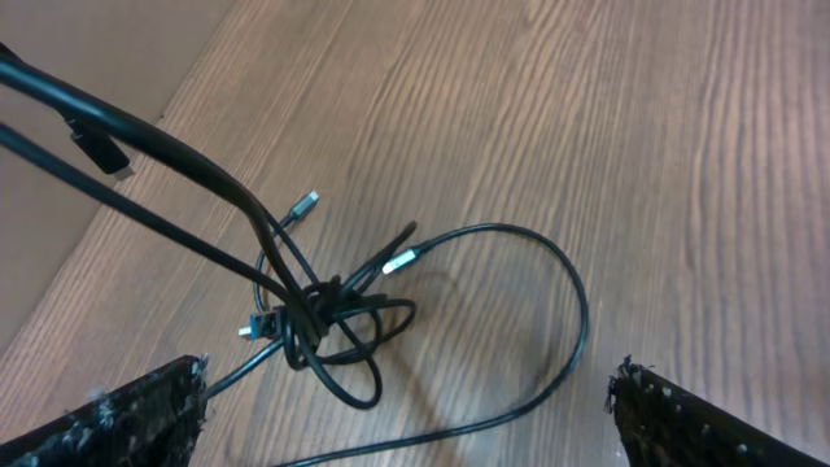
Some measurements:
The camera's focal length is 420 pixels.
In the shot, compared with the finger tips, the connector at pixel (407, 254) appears higher.
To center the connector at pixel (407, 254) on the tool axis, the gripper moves 0.006 m to the left and 0.090 m down.
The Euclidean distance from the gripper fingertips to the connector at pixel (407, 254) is 0.242 m.
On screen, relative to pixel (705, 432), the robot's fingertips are higher.
